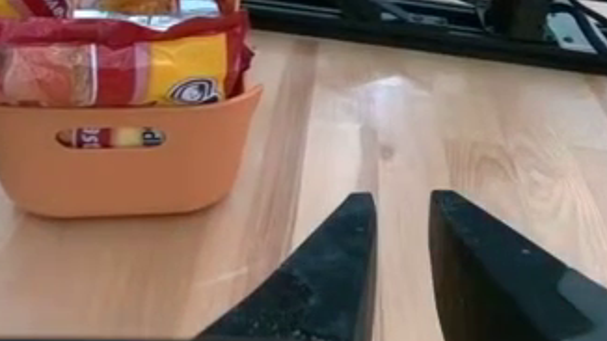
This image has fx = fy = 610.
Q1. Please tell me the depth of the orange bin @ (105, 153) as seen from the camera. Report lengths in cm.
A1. Around 27.9 cm.

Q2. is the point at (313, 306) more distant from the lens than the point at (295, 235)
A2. No.

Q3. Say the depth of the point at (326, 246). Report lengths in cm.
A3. Around 8.1 cm.

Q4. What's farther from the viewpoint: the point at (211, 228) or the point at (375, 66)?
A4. The point at (375, 66).

